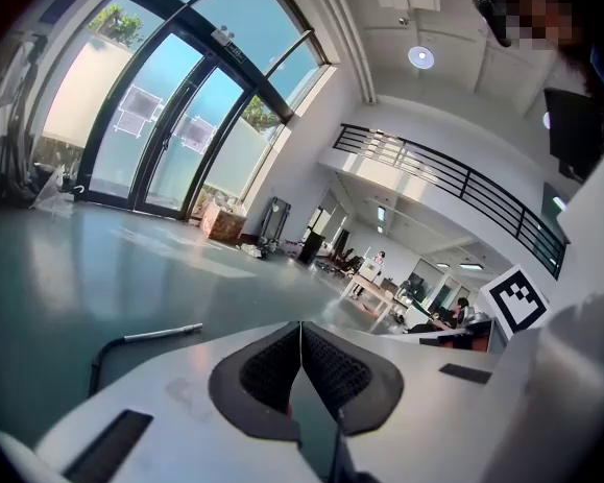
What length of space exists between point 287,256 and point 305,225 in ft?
4.418

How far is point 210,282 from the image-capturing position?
4.526 ft

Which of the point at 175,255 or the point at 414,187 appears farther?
the point at 414,187

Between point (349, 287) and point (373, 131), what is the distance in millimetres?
3692

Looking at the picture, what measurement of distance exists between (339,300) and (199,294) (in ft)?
7.805

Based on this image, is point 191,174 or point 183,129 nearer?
point 183,129

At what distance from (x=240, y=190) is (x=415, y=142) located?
3.918 m

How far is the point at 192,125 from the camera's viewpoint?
1630 mm

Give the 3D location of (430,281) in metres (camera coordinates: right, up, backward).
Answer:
(6.185, -1.871, -6.308)

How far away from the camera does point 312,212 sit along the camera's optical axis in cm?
478.5

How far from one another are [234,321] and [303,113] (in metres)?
3.560

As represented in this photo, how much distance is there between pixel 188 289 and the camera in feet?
3.662

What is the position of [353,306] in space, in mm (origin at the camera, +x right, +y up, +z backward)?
(1019, -1281, -2928)

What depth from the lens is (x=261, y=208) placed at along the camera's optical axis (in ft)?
10.230

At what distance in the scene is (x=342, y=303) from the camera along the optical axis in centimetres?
277.7

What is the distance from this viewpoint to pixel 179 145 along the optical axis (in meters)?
1.652

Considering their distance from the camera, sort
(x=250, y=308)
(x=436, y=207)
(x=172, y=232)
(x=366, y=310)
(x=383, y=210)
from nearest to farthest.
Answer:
1. (x=250, y=308)
2. (x=172, y=232)
3. (x=436, y=207)
4. (x=366, y=310)
5. (x=383, y=210)

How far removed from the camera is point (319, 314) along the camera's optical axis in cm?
194.4

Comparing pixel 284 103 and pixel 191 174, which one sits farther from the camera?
pixel 284 103

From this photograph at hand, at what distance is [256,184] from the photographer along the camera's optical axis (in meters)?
2.888

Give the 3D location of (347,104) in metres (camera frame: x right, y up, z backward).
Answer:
(1.218, 3.598, -3.342)

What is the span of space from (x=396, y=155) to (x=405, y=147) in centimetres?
31.5

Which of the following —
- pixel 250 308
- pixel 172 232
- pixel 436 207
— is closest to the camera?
pixel 250 308
